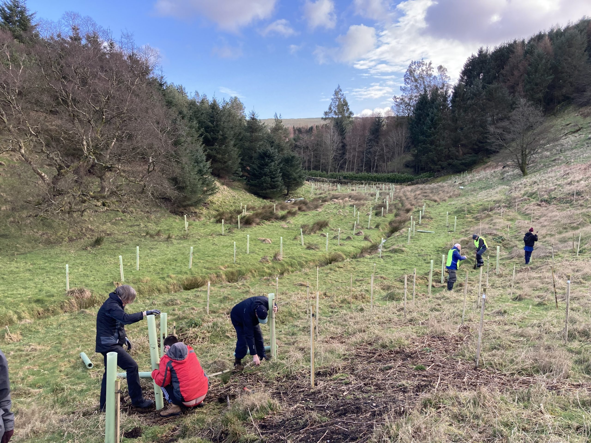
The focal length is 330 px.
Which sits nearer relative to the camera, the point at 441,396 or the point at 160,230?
the point at 441,396

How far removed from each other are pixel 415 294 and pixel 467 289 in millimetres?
1779

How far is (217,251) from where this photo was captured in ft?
57.9

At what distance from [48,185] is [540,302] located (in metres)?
22.3

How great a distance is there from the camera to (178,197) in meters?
24.8

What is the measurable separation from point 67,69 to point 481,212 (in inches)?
1139

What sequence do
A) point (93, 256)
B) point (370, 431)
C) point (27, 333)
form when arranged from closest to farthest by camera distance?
point (370, 431) → point (27, 333) → point (93, 256)

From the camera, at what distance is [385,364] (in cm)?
588

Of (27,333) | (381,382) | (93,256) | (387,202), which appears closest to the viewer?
(381,382)

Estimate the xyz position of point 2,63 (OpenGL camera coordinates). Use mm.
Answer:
(-16343, 8831, -18328)

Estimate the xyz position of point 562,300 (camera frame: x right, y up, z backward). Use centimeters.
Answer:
(711, -210, -877)

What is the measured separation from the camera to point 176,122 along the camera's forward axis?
27109mm

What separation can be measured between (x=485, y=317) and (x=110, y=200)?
20620 millimetres

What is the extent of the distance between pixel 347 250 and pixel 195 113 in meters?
25.6

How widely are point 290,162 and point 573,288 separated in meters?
30.9

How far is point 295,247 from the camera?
19.2 m

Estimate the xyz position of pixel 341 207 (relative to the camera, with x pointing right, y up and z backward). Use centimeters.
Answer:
(436, 137, -3130)

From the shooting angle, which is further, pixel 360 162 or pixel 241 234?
pixel 360 162

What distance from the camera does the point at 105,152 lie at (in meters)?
20.8

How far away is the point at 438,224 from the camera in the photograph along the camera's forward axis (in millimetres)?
24234

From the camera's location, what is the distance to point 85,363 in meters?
7.43

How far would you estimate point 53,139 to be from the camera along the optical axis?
77.7ft

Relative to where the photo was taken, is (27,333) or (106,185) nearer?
(27,333)
